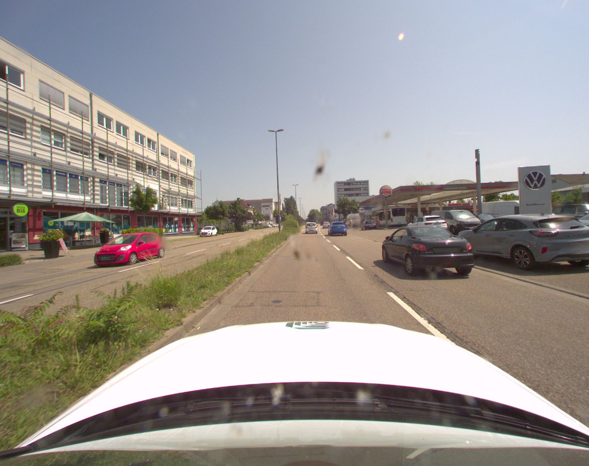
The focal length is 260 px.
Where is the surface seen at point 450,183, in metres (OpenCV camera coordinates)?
(22.62, -7.03, 37.29)

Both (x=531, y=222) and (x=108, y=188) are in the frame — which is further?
(x=108, y=188)

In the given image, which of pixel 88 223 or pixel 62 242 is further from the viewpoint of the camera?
pixel 88 223

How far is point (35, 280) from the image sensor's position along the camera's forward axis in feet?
32.2

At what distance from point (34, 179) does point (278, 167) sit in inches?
726

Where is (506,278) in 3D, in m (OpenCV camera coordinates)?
(5.51, 1.17, 6.71)

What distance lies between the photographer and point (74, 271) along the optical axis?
1182cm

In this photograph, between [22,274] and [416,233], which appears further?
[22,274]

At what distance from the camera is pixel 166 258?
48.2 ft

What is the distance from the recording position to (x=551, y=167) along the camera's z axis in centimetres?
1222

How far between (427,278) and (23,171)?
26537 millimetres

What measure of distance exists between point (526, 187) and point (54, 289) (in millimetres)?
19006

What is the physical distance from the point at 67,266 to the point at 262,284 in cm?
1200

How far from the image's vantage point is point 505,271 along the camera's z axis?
7.29 meters

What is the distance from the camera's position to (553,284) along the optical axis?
228 inches

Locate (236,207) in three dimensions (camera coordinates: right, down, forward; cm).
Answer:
(-1178, -516, 5480)

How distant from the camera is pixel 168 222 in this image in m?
38.2

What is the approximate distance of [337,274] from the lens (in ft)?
25.9

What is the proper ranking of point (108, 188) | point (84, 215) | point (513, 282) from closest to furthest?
1. point (513, 282)
2. point (84, 215)
3. point (108, 188)

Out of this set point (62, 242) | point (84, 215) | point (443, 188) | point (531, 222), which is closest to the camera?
point (531, 222)

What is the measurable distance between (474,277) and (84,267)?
16031mm

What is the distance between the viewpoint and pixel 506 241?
25.5 feet

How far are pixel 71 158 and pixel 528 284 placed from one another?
30618 millimetres
